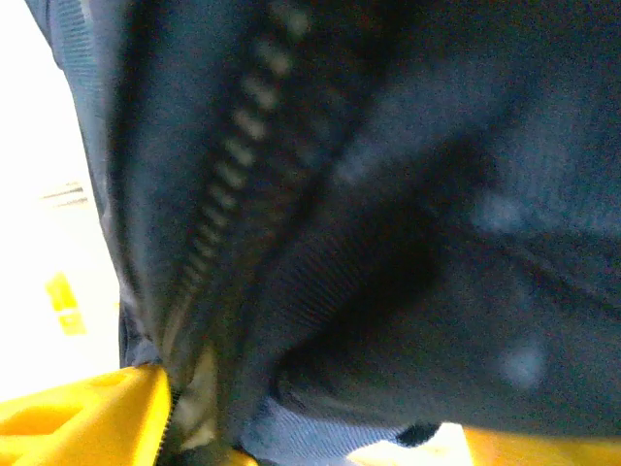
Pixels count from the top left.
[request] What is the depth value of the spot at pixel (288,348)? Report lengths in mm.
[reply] 81
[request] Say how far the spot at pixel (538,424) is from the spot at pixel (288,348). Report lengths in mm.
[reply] 46
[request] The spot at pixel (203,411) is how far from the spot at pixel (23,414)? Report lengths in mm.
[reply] 38
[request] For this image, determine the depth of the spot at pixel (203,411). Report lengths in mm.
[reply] 93
